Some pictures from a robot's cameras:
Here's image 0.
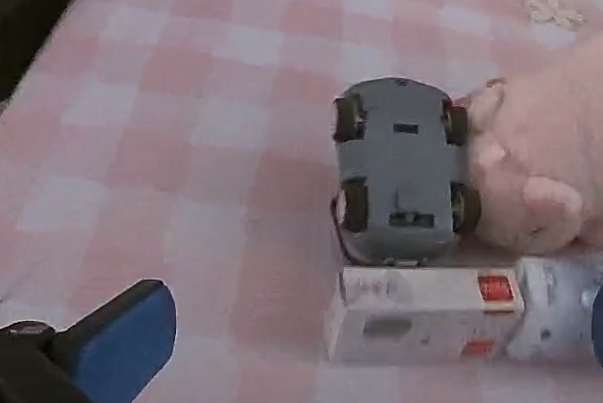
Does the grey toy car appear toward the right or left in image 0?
right
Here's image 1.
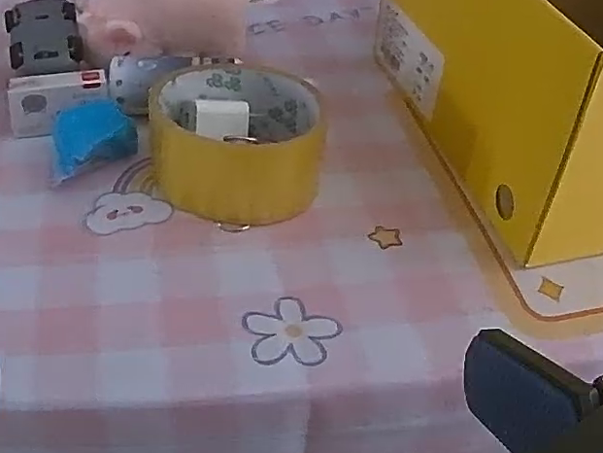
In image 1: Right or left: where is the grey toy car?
left
